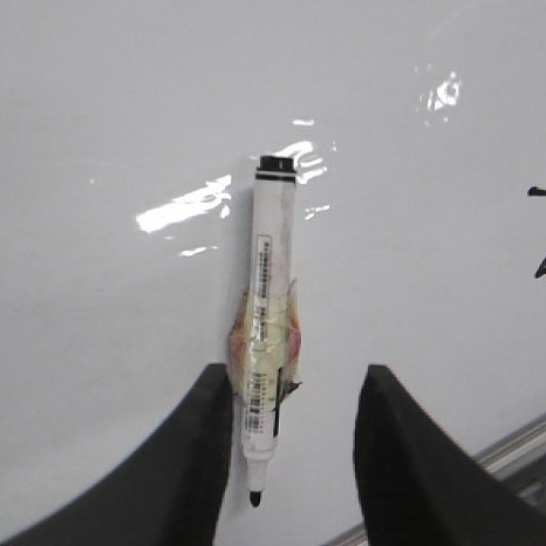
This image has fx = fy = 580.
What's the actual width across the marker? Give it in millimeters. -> 14
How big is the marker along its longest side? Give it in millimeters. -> 137
